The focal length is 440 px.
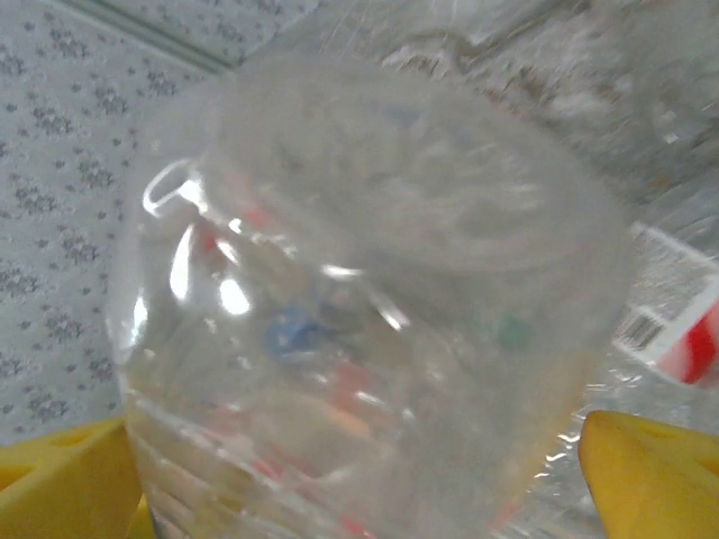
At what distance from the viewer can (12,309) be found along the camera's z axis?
59.5cm

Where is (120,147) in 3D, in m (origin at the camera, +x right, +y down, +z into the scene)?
(-0.372, -0.190, 0.674)

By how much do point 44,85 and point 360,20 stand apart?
0.461 m

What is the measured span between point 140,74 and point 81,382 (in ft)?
1.592

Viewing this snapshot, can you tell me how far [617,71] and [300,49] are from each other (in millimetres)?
423

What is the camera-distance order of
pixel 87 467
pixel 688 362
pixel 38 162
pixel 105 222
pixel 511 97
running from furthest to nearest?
pixel 105 222, pixel 38 162, pixel 511 97, pixel 688 362, pixel 87 467

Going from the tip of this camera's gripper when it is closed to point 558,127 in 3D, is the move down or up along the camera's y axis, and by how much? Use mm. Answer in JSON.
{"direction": "up", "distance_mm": 130}

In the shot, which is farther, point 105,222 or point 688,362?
point 105,222

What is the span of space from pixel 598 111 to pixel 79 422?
2.496ft

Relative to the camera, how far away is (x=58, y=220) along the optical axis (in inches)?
24.63

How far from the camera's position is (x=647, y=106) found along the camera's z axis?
9.86 inches

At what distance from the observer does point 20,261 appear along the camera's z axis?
1.964 feet

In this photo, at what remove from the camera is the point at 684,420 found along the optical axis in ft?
0.657

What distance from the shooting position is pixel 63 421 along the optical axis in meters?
0.638

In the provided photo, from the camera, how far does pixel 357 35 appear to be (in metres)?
0.480

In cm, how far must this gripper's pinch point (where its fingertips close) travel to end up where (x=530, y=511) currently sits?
22.6

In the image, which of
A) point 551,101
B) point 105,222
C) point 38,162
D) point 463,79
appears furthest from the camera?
point 105,222

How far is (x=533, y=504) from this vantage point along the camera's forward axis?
0.858 feet

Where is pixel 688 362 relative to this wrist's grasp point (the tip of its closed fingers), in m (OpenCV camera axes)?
(0.130, 0.002, 0.081)

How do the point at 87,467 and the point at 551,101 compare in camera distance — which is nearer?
the point at 87,467

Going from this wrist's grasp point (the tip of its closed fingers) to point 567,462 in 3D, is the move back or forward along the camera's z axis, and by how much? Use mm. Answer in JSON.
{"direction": "forward", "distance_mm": 158}

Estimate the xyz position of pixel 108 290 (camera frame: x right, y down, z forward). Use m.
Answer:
(-0.390, 0.031, 0.672)

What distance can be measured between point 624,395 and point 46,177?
0.726m

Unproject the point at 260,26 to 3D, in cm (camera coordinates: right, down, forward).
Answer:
(-15.0, -36.3, 64.8)

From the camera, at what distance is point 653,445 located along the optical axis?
7.3 cm

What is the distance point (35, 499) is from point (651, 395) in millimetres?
209

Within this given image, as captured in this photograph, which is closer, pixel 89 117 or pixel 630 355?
pixel 630 355
